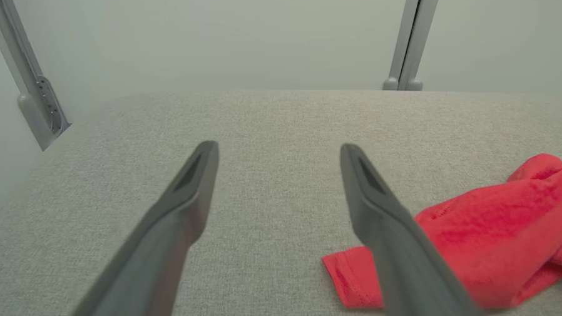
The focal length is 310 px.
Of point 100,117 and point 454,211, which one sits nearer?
point 454,211

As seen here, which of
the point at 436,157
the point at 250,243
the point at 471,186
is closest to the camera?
the point at 250,243

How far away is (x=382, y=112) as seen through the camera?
0.423 meters

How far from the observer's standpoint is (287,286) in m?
0.232

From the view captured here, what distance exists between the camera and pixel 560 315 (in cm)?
22.0

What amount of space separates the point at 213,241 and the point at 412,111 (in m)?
0.324

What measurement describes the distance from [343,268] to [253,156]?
15.7 centimetres

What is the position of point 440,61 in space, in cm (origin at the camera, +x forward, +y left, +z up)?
(79.9, -42.3, 25.6)

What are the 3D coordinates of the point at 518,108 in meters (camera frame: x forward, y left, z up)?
(0.449, -0.350, 0.073)

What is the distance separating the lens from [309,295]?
0.227 meters

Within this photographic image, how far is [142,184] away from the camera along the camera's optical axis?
0.310 m

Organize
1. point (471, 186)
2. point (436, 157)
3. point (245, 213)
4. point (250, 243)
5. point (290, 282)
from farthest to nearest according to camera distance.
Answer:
point (436, 157) → point (471, 186) → point (245, 213) → point (250, 243) → point (290, 282)

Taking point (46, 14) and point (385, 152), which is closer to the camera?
point (385, 152)

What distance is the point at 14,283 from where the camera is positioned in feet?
0.756

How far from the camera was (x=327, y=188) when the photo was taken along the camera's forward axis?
0.303 meters

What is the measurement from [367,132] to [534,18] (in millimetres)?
694

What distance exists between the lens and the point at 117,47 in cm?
77.6

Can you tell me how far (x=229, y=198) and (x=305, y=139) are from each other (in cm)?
12.4

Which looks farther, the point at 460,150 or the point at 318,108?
the point at 318,108

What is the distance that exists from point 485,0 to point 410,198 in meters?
0.683

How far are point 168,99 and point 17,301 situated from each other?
12.31 inches

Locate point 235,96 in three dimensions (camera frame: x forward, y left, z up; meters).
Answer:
(0.463, 0.070, 0.096)

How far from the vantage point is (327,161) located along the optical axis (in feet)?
1.091
